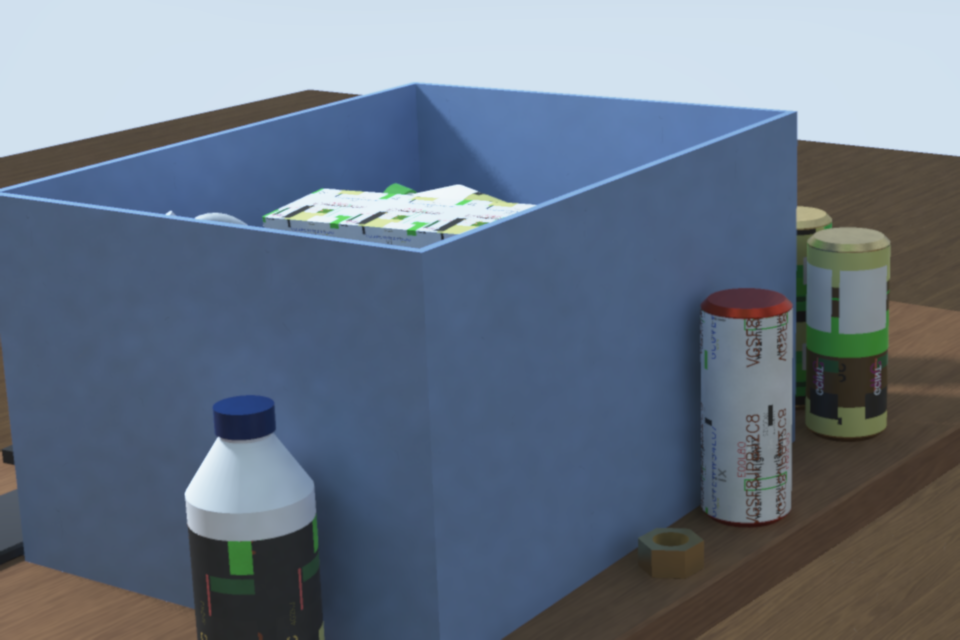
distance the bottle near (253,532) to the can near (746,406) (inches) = 12.9
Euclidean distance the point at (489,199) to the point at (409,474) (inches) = 12.7
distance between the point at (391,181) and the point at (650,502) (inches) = 14.1
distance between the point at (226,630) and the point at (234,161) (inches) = 15.2
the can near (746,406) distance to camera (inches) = 44.3
